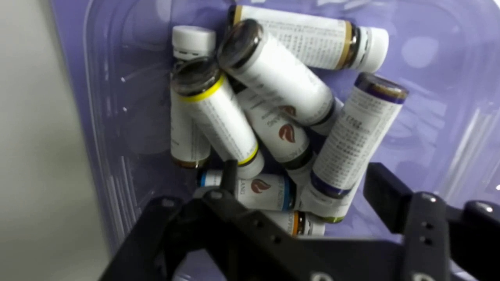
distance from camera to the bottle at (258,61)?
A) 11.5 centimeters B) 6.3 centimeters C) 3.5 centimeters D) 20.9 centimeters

A)

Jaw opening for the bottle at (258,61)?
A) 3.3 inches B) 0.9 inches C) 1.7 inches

B)

